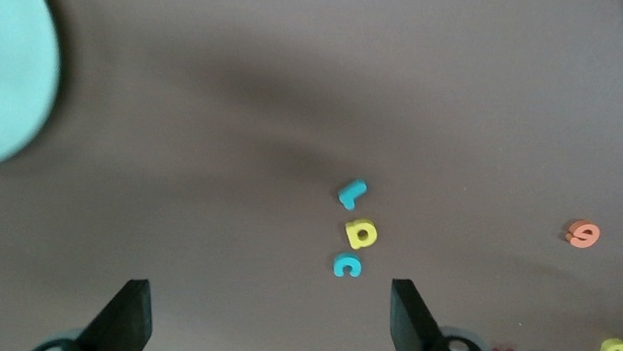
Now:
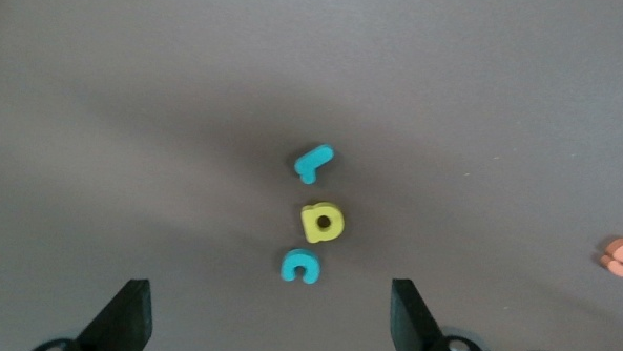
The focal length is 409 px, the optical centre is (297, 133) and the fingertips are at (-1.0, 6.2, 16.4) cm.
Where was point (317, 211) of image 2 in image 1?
[357, 227]
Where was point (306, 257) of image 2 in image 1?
[351, 259]
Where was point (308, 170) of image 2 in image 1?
[349, 200]
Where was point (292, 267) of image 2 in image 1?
[341, 266]
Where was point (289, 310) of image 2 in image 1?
[340, 296]
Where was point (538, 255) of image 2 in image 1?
[519, 239]
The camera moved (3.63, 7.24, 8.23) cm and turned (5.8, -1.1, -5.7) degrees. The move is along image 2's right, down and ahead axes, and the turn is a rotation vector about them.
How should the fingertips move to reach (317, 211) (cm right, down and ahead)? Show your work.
In image 1: (357, 227)
Lens distortion: small
Corrected for the turn = (357, 227) rotated by (-5.8, 1.1, 5.7) degrees = (355, 278)
Shift in y = 278 − 211 = 67 px
Pixels from centre = 278 − 133 = 145 px
Depth = (focal length × move down − pixels from centre × move ahead) ÷ shift = (409 × 7.24 − 145 × 8.23) ÷ 67 = (2961.16 − 1193.35) ÷ 67 = 1767.81 ÷ 67 = 26.4 cm
Right of the camera = (x − centre x) × depth ÷ focal length = (317 − 297) × 26.4 ÷ 409 = 1.3 cm
Down from the camera = (y − centre y) × depth ÷ focal length = (211 − 133) × 26.4 ÷ 409 = 5.0 cm
Offset = (right, down, depth) − fingertips = (1.3, 5.0, 26.4) − (-1.0, 6.2, 16.4) = (2.3, -1.2, 10.0) cm
Between the fingers? no
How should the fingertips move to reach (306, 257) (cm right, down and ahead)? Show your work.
In image 1: (351, 259)
Lens distortion: small
Corrected for the turn = (351, 259) rotated by (-5.8, 1.1, 5.7) degrees = (346, 312)
Shift in y = 312 − 257 = 55 px
Pixels from centre = 312 − 133 = 179 px
Depth = (focal length × move down − pixels from centre × move ahead) ÷ shift = (409 × 7.24 − 179 × 8.23) ÷ 55 = (2961.16 − 1473.17) ÷ 55 = 1487.99 ÷ 55 = 27.1 cm
Right of the camera = (x − centre x) × depth ÷ focal length = (306 − 297) × 27.1 ÷ 409 = 0.6 cm
Down from the camera = (y − centre y) × depth ÷ focal length = (257 − 133) × 27.1 ÷ 409 = 8.2 cm
Offset = (right, down, depth) − fingertips = (0.6, 8.2, 27.1) − (-1.0, 6.2, 16.4) = (1.6, 2.0, 10.7) cm
Between the fingers? no
